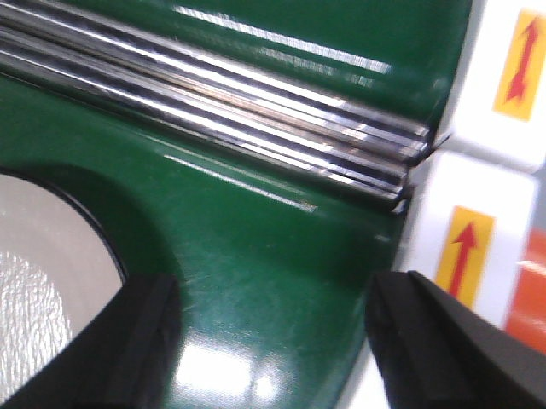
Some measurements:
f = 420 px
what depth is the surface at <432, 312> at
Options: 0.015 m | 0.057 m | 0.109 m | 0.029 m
0.109 m
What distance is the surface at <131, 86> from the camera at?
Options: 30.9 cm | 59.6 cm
30.9 cm
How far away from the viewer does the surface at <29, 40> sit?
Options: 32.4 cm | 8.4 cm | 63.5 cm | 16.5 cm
32.4 cm
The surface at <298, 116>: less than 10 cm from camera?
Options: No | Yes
No
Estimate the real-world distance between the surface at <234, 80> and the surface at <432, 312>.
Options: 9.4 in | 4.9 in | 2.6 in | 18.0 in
9.4 in
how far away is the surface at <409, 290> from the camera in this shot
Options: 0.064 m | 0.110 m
0.110 m
